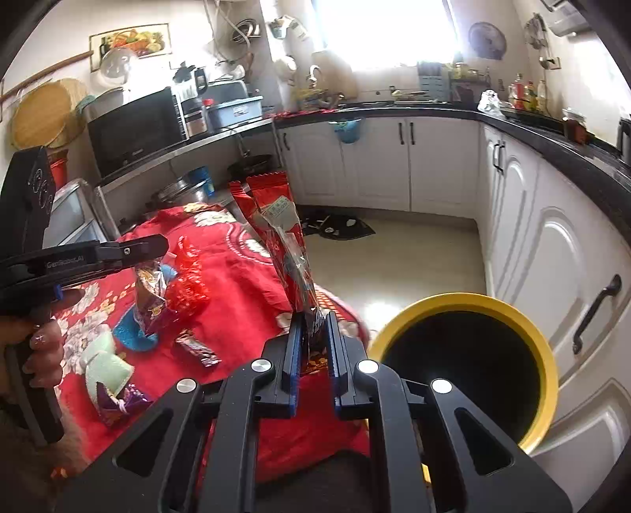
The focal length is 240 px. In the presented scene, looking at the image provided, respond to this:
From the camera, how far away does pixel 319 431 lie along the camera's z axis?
20.4cm

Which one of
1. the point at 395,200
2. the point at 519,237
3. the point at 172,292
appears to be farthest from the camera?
the point at 395,200

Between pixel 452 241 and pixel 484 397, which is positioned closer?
pixel 484 397

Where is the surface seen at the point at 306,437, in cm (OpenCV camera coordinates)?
(-0.7, 17.9, 19.6)

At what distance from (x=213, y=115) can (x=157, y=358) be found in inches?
50.47

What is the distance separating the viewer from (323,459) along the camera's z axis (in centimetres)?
19.6

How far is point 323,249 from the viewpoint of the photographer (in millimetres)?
1414

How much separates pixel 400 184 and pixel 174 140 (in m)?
1.212

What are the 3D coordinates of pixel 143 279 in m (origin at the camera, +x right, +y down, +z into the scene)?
(-0.121, 0.015, 0.141)

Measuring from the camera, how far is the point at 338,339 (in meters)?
0.096

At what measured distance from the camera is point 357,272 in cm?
120.3

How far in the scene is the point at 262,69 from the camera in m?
1.429

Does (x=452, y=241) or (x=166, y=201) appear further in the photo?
(x=452, y=241)

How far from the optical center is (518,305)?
1.398 ft

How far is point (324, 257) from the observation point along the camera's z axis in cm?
134.8

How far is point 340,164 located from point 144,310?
1.461 meters

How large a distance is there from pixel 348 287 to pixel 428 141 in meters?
0.893

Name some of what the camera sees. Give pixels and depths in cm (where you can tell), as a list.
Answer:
- red floral cloth (245,284): 34.3 cm
- yellow-rimmed round bin (524,327)
- pale green sponge (106,367)
- long red foil snack wrapper (285,245): 11.4 cm
